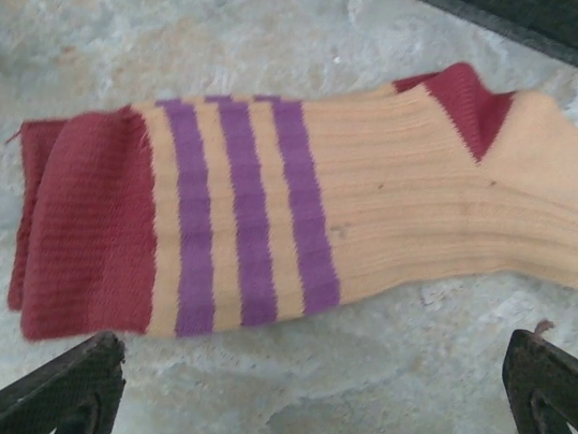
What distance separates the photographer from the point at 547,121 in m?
0.172

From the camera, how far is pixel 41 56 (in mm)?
188

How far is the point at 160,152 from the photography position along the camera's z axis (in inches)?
6.51

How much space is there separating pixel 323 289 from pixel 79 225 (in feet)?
0.283

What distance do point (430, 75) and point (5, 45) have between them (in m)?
0.194

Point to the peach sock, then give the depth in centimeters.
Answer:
(365, 211), 15.9 centimeters

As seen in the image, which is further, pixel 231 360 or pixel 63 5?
pixel 63 5

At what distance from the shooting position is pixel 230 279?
150 mm

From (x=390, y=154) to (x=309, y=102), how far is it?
0.135 feet

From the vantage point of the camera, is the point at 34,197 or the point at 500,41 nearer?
the point at 34,197

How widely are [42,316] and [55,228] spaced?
0.028 meters

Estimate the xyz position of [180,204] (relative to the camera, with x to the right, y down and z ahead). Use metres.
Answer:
(-0.040, -0.005, 0.156)

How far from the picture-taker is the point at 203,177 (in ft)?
0.529

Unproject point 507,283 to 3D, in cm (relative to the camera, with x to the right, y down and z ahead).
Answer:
(8.9, 2.7, 16.8)

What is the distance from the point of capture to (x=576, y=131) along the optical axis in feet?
0.584

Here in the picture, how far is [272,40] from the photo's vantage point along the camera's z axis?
20.1cm

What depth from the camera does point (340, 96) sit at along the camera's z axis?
186 mm

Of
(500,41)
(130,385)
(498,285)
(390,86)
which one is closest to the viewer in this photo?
(130,385)
